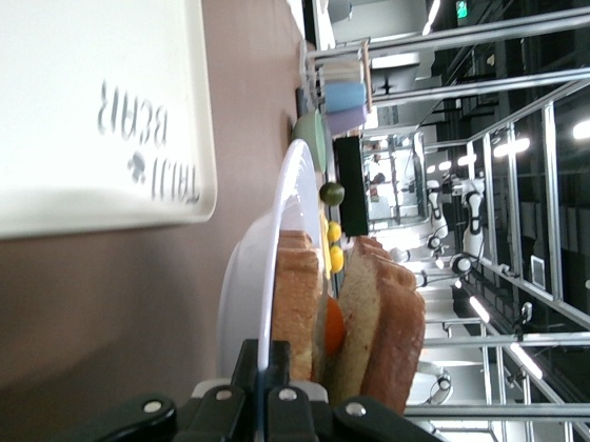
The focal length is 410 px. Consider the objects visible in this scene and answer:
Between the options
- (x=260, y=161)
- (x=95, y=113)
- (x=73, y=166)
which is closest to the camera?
(x=73, y=166)

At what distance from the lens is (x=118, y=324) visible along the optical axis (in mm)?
230

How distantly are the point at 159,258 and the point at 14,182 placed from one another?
0.124 metres

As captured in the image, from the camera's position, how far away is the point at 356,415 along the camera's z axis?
10.8cm

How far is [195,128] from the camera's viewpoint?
1.164ft

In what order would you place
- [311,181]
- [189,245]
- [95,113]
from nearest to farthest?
[95,113] → [311,181] → [189,245]

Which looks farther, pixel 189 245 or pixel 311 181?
pixel 189 245

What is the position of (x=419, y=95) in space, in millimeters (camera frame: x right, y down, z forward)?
(550, -555, 1805)

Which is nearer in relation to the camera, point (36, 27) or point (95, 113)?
point (36, 27)

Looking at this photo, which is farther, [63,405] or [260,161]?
[260,161]

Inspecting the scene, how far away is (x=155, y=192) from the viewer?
28.0cm

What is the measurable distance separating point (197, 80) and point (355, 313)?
263 millimetres

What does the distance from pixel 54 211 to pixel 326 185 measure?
900 mm

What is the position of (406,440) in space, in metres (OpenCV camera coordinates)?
(0.027, 0.053, 0.098)

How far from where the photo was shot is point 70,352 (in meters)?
0.192

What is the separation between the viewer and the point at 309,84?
3.478ft

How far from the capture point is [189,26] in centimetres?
35.6

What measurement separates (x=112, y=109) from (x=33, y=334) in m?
0.132

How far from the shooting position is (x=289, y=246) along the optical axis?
0.604ft

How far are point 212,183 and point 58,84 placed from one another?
0.174m

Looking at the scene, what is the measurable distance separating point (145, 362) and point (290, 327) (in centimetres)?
13.8

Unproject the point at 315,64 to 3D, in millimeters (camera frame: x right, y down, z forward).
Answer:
(56, -429, 1120)

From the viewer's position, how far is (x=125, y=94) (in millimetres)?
254
